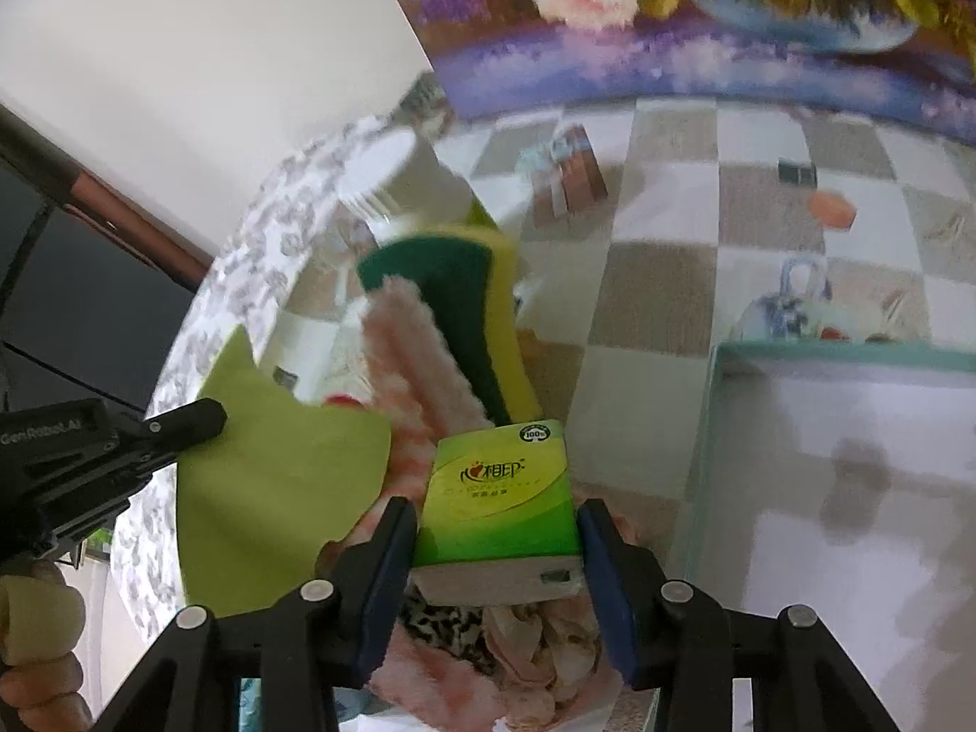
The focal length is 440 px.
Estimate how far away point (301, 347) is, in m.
0.313
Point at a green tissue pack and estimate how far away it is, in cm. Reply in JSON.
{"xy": [496, 538], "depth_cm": 11.0}
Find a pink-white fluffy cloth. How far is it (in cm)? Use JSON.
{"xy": [555, 673], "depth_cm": 14.1}
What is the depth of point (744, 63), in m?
0.200
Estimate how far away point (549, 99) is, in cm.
29.9
